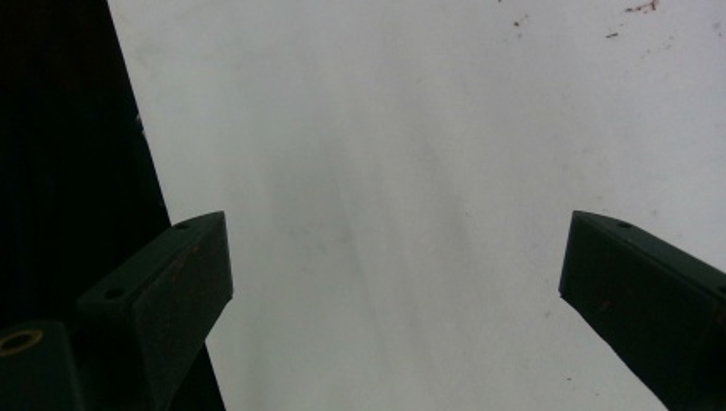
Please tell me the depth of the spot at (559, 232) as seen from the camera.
about 6.7 inches
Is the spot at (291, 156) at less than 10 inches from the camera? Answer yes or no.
yes
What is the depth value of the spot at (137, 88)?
about 7.5 inches
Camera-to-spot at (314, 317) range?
about 7.2 inches
